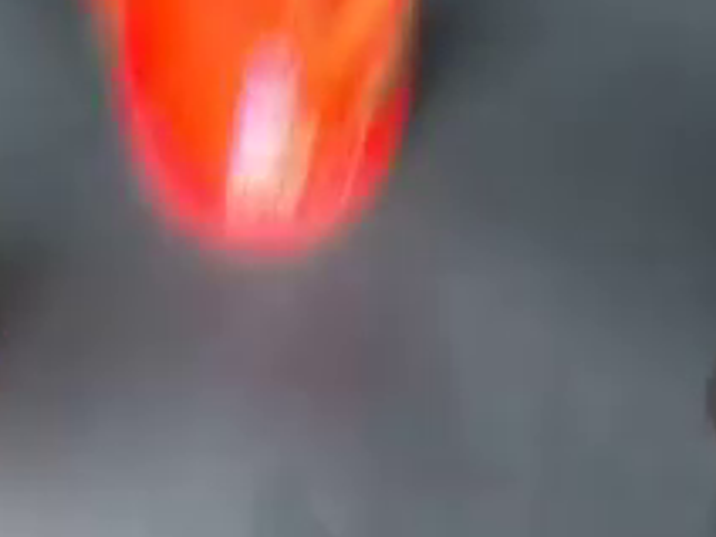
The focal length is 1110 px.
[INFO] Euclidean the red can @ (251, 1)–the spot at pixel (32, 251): 9.4 centimetres
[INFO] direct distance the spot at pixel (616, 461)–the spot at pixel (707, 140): 8.3 centimetres
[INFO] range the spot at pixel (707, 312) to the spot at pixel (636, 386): 2.4 centimetres
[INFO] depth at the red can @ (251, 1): 19.6 centimetres
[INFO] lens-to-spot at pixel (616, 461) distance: 23.6 centimetres
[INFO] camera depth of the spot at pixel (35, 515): 22.6 centimetres
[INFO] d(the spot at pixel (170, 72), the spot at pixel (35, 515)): 9.6 centimetres
